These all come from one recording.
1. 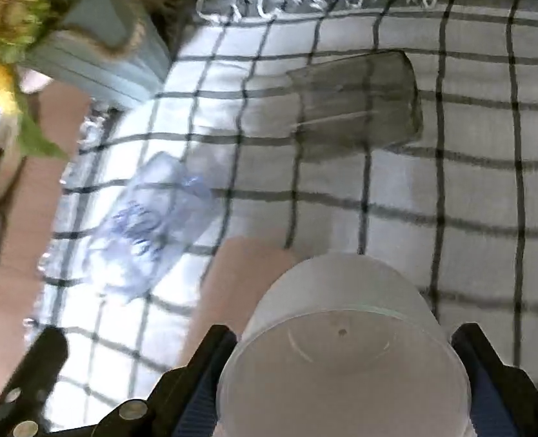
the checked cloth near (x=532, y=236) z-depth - 225 millimetres
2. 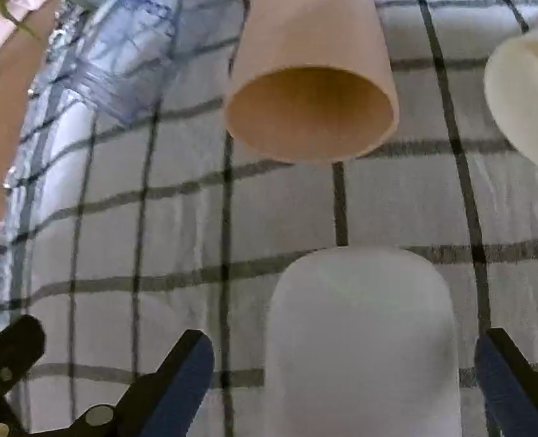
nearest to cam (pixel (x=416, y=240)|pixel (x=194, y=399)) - Pixel (x=194, y=399)
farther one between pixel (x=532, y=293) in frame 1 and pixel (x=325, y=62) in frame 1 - Pixel (x=325, y=62) in frame 1
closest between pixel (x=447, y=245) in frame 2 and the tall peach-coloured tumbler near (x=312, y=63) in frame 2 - The tall peach-coloured tumbler near (x=312, y=63) in frame 2
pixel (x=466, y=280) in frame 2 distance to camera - 150 millimetres
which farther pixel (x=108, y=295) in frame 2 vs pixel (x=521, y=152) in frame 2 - Pixel (x=108, y=295) in frame 2
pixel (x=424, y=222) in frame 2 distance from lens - 165 millimetres
